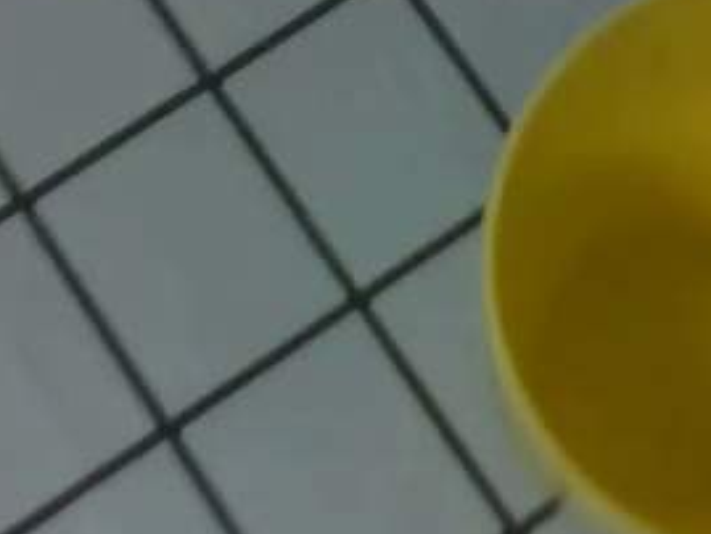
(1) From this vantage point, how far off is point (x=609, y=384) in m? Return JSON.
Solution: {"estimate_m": 0.291}
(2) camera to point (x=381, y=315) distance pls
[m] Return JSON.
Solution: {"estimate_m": 0.294}
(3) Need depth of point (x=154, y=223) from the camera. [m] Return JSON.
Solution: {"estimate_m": 0.297}
